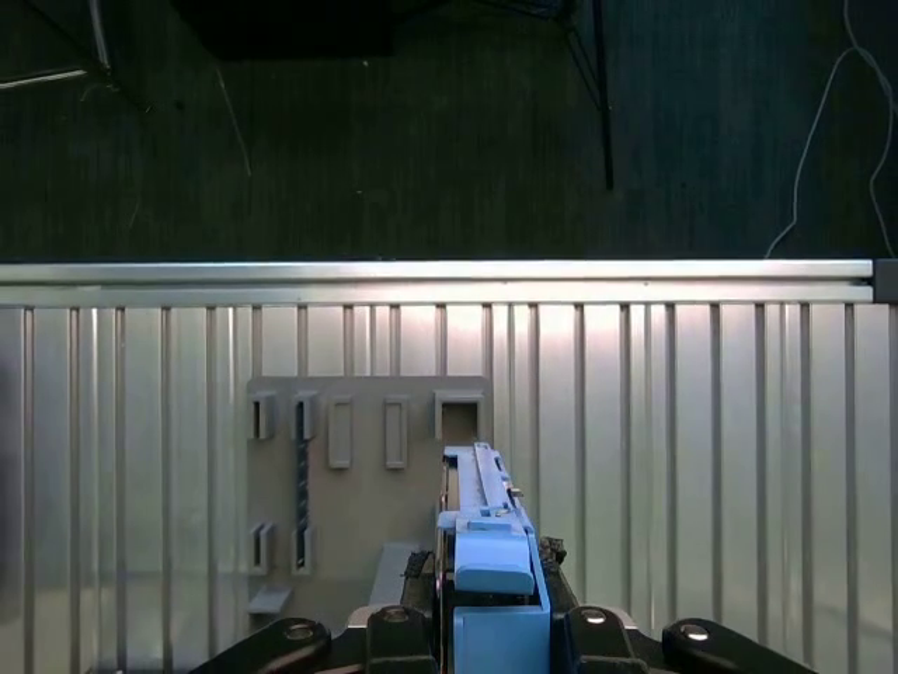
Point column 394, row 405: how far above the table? 1.5cm.
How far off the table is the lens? 47.7cm.
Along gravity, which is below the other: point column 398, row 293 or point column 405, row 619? Point column 398, row 293.
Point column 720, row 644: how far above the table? 37.7cm.
